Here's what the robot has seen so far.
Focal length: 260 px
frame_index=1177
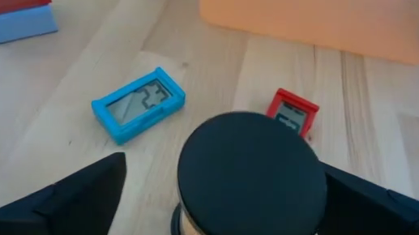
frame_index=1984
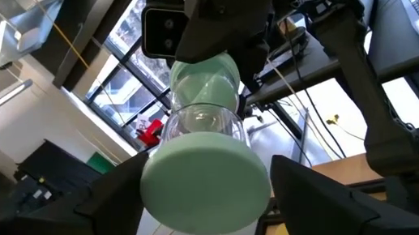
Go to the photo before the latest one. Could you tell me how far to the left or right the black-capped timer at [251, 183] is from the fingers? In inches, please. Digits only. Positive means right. +0.4
